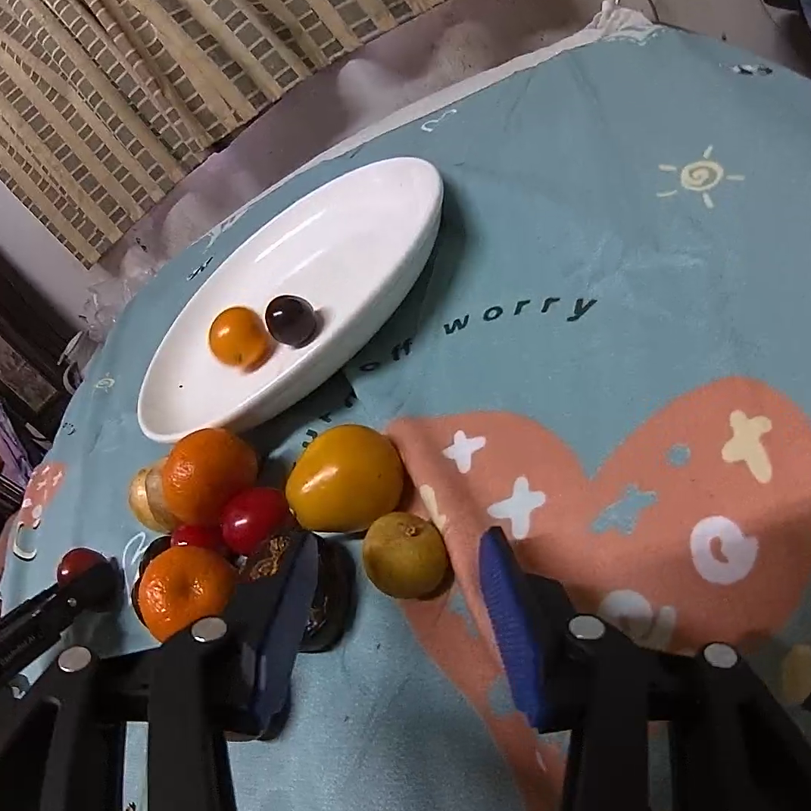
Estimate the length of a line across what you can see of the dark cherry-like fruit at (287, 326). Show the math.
Real size ≈ 2.7 cm
Endpoints: (280, 342), (302, 299)
Size in pixels = sqrt((302 - 280)^2 + (342 - 299)^2) = 48 px
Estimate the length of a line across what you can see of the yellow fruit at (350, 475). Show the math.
Real size ≈ 4.2 cm
Endpoints: (295, 512), (394, 447)
Size in pixels = sqrt((394 - 295)^2 + (512 - 447)^2) = 118 px
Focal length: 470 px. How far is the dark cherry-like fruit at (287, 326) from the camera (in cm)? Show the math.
Distance = focal length * real size / size in pixels = 470 * 2.7 / 48 = 26.4 cm
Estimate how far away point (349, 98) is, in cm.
85.7
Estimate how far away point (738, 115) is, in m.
0.162
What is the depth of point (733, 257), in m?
0.130
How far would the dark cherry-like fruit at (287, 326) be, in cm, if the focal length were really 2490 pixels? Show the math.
Distance = focal length * real size / size in pixels = 2490 * 2.7 / 48 = 140.1 cm
